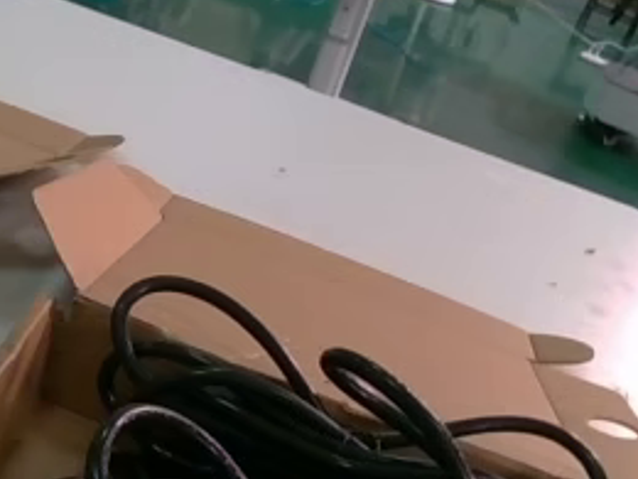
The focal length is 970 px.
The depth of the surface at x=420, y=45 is 3343 mm.
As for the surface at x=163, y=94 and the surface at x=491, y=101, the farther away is the surface at x=491, y=101.
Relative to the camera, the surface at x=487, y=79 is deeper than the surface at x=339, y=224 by 2577 mm.
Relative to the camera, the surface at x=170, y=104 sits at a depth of 714 mm.
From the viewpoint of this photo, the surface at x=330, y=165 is 703 mm away.
